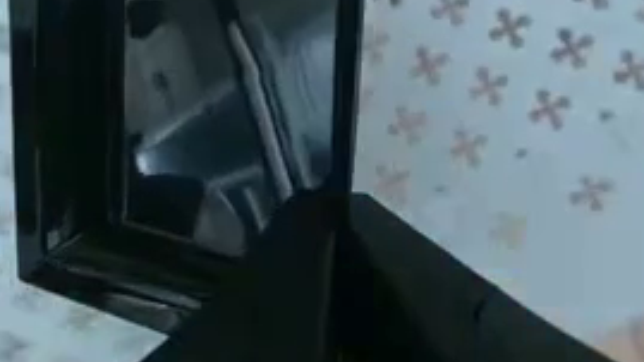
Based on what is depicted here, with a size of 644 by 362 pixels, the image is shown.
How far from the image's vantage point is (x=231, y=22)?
0.122 m

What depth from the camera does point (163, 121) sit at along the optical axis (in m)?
0.130

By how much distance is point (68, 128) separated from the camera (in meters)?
0.125

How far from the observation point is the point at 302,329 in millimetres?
68

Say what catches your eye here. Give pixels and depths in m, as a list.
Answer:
- square plate (187, 111): 0.128 m

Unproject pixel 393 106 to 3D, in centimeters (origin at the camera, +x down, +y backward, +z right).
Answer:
(-1.4, -14.1, 1.3)

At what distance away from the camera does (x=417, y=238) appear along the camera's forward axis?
91 mm

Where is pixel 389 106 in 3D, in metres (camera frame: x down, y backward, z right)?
(-0.014, -0.141, 0.012)

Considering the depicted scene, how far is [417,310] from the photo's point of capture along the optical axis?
73 mm

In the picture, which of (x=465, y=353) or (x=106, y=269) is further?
(x=106, y=269)

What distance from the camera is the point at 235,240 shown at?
0.428ft

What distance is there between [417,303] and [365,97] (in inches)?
2.82

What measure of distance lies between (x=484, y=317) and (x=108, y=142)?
80 mm

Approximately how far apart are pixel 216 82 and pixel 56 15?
28 millimetres

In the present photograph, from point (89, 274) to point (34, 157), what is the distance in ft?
0.069

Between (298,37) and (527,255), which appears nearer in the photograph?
(298,37)

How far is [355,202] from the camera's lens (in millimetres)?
104

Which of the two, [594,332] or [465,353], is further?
[594,332]
